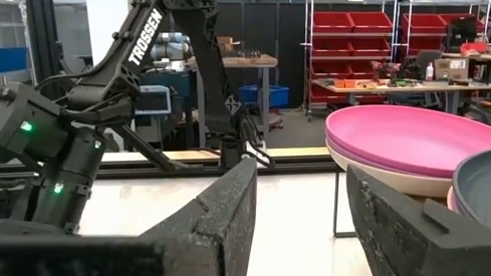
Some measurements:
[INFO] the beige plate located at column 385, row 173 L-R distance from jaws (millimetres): 97 right
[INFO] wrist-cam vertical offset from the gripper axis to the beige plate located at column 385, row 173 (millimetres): 98 down
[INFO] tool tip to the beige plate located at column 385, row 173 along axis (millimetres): 160
